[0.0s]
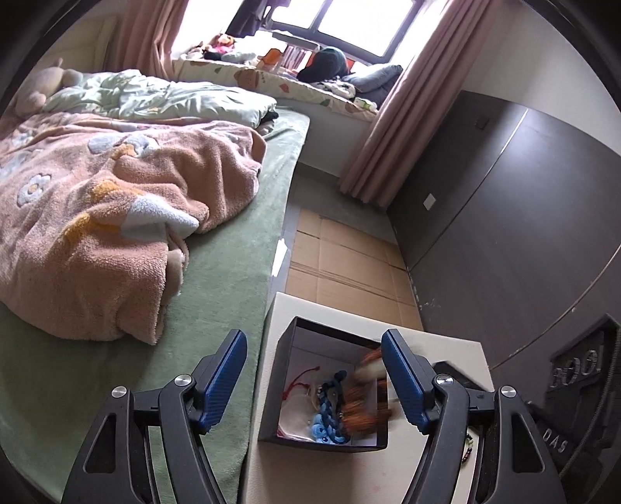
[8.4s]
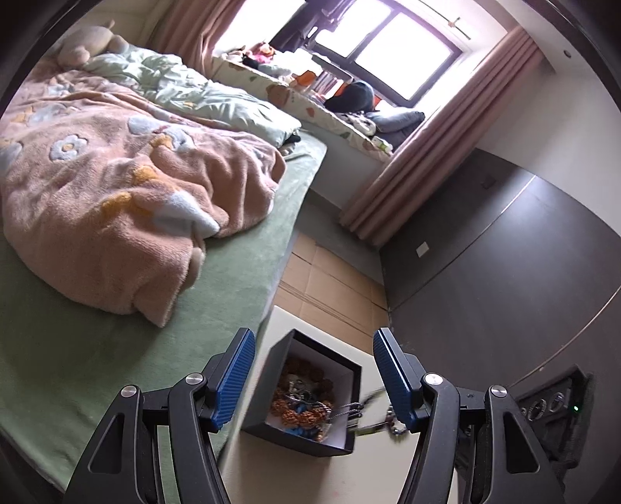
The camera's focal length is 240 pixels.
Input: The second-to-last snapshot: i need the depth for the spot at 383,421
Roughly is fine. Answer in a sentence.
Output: The spot at 383,421 sits 179mm from the camera.
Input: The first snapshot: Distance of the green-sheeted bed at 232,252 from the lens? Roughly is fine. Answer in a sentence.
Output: The z-distance from the camera to the green-sheeted bed at 232,252 is 326mm.
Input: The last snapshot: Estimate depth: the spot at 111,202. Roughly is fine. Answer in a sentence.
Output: The spot at 111,202 sits 159mm from the camera.
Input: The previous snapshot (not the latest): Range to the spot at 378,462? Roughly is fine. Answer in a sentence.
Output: The spot at 378,462 is at a depth of 195mm.
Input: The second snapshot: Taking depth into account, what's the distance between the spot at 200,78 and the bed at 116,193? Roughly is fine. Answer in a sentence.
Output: A straight line from the spot at 200,78 to the bed at 116,193 would be 959mm long.
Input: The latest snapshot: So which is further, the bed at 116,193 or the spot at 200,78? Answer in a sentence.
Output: For the bed at 116,193 versus the spot at 200,78, the deeper object is the spot at 200,78.
